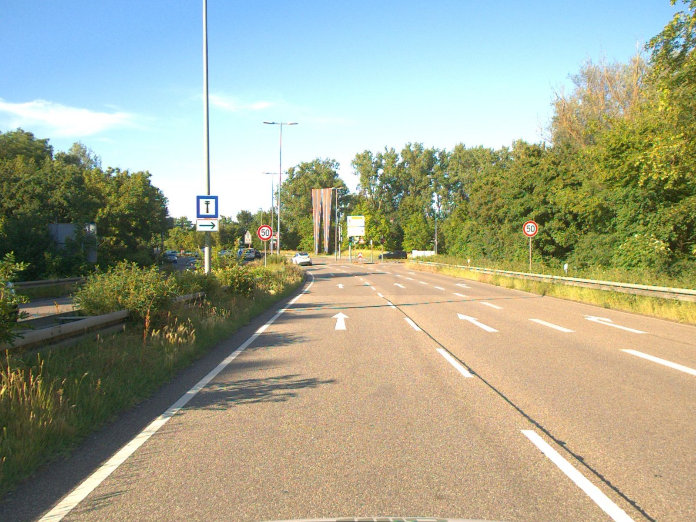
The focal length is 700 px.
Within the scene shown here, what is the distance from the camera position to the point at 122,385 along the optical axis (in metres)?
7.55

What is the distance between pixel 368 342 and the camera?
511 inches

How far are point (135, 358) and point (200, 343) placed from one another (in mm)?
2881

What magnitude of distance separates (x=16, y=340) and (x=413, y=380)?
4696 millimetres

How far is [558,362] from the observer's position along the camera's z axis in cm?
1071

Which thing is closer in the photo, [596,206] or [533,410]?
[533,410]

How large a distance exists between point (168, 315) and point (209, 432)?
18.1 feet

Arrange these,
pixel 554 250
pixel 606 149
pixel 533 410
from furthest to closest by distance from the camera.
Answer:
1. pixel 554 250
2. pixel 606 149
3. pixel 533 410

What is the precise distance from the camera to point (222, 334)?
13.3 m

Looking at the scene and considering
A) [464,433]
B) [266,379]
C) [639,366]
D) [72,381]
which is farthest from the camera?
[639,366]

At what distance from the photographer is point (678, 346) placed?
41.9 ft

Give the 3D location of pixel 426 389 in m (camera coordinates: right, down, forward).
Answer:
(0.95, 1.47, 8.46)

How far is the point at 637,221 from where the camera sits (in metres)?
31.4

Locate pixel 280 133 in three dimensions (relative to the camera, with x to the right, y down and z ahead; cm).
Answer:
(-466, -840, 4863)

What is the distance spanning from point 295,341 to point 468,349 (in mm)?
3226

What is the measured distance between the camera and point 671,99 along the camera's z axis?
2897cm

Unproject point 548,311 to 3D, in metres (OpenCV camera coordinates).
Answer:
(6.00, 1.43, 20.93)

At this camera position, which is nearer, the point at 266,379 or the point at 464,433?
the point at 464,433

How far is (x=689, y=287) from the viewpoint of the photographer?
1843 centimetres

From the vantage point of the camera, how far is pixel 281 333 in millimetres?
14396

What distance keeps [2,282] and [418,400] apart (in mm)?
4371

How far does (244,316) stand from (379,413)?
10.2 metres

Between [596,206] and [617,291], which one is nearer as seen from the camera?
[617,291]
